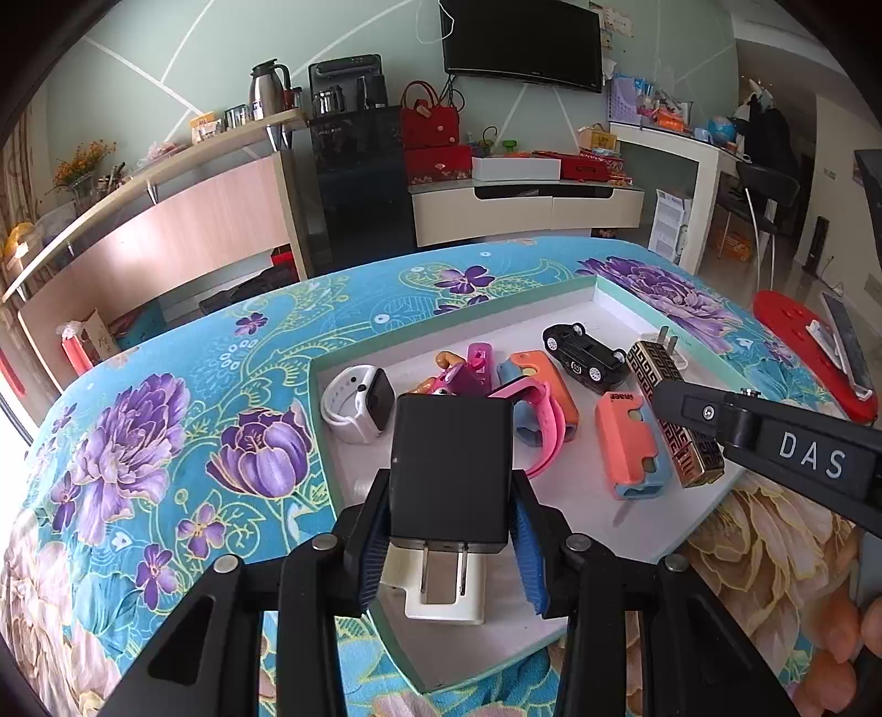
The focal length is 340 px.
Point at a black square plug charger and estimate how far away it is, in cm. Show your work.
Position in the image: (451, 444)
Endpoints: (447, 551), (454, 396)
Apparent span = √((454 - 447)² + (551 - 396)²) = 155 px
Physical span ≈ 5.1 cm
Distance = focal length · physical span / apparent span = 340 · 5.1 / 155 = 11.2 cm
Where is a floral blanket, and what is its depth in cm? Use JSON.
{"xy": [179, 456], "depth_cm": 20.8}
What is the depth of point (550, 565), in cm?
6.8
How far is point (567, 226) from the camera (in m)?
1.434
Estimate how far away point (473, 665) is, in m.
0.116
